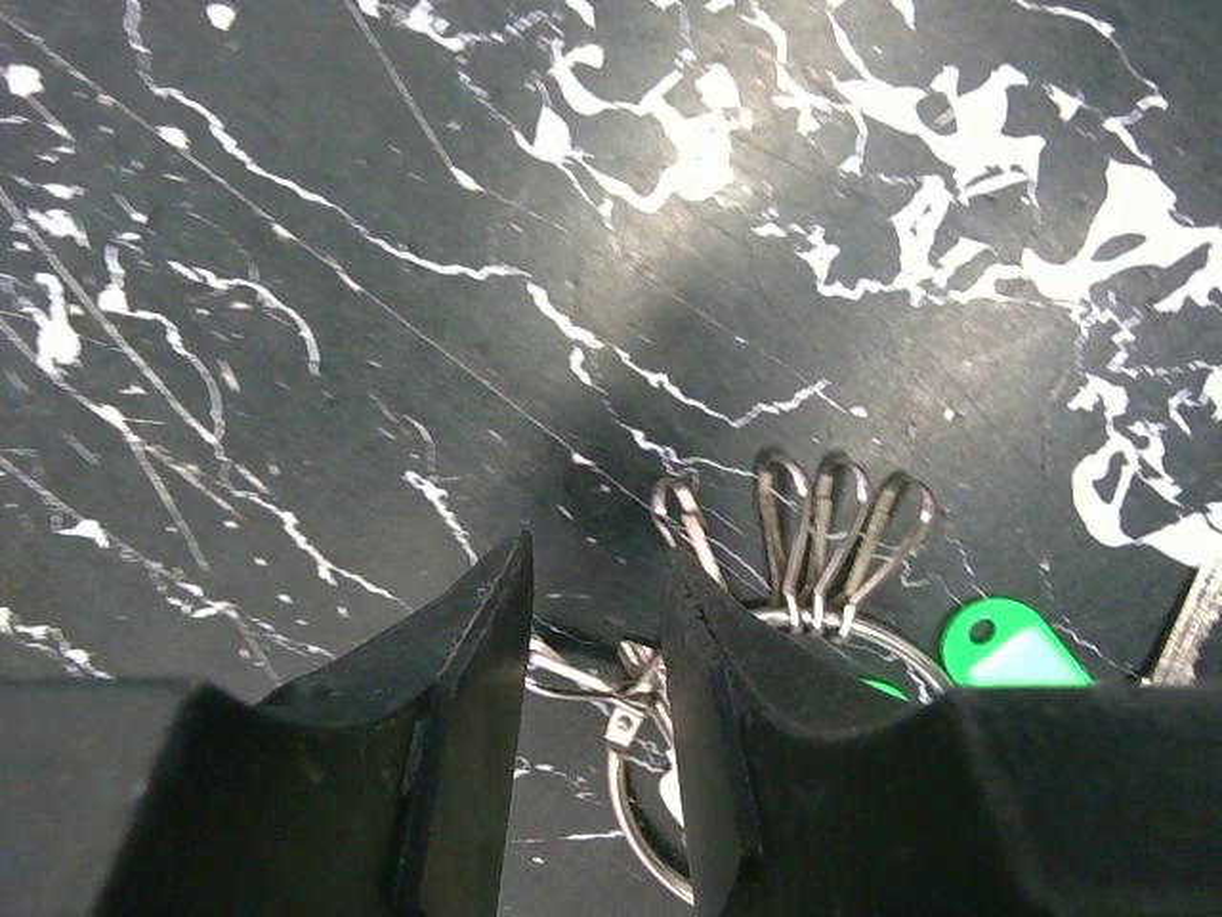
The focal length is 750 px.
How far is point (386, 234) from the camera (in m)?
0.158
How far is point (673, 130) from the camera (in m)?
0.147
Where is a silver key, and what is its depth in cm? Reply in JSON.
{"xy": [1177, 660], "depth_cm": 15.5}
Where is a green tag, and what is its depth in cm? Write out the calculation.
Pixel: (999, 644)
Edge pixels: (942, 642), (1060, 642)
Size in pixels = 1060 - 942 = 118 px
True size ≈ 2.4 cm
Distance = focal length · true size / size in pixels = 750 · 2.4 / 118 = 15.3 cm
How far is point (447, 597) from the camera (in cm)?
11.0
